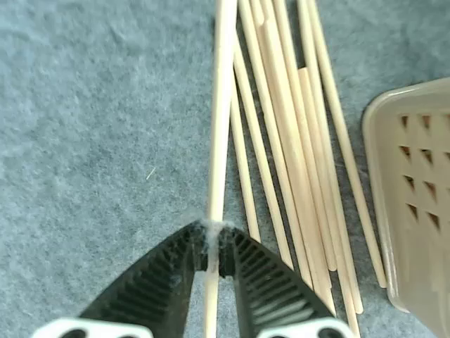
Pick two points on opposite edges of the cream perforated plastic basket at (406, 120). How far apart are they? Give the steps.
Actual size ≈ 13.4 cm
Opposite edges: (406, 87), (406, 310)
Apparent size = 310 - 87 = 223 px
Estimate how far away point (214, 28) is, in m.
0.168
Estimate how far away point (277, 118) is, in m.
0.179
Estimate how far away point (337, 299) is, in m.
0.206
